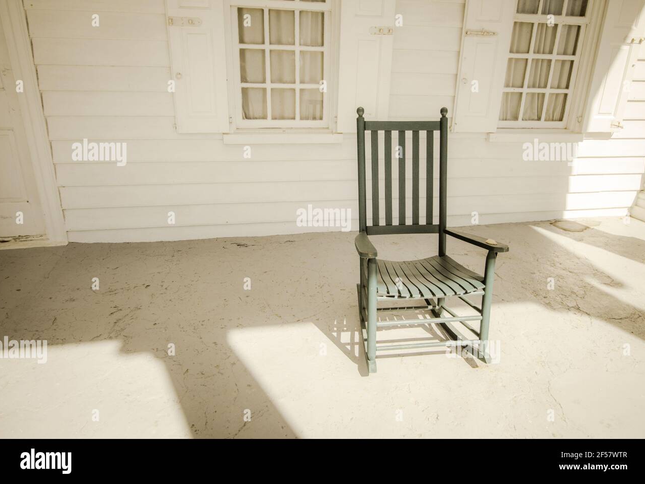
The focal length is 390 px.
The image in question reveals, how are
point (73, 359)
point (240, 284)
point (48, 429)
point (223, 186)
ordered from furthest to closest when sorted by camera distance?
point (223, 186) → point (240, 284) → point (73, 359) → point (48, 429)

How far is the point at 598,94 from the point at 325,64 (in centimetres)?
272

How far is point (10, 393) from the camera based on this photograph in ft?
5.90

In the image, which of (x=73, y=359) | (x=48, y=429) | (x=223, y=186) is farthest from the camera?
(x=223, y=186)

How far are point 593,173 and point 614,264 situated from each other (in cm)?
137

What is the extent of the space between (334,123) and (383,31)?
2.79ft

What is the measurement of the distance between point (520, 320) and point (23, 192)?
4.03m

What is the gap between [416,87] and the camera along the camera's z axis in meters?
3.51

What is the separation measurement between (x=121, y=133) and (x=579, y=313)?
3702 mm

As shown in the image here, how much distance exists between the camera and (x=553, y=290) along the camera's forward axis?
280 cm

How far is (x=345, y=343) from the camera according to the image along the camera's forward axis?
2215 millimetres

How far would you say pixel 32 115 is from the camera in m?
3.09

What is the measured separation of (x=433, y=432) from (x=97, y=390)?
1.54m

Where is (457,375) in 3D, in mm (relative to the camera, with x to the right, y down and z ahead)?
(680, 676, 1949)

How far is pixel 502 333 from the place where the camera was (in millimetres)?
2294

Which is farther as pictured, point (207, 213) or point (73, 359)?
point (207, 213)

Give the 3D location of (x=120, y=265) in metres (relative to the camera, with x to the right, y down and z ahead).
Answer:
(-1.63, 0.18, 3.10)

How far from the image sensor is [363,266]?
2.16 meters

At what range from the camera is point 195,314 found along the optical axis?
247cm

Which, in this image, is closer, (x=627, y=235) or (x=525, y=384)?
(x=525, y=384)

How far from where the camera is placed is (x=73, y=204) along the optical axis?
132 inches

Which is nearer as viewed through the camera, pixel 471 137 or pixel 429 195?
pixel 429 195

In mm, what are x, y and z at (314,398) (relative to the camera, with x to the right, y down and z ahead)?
(-35, 729, 1796)
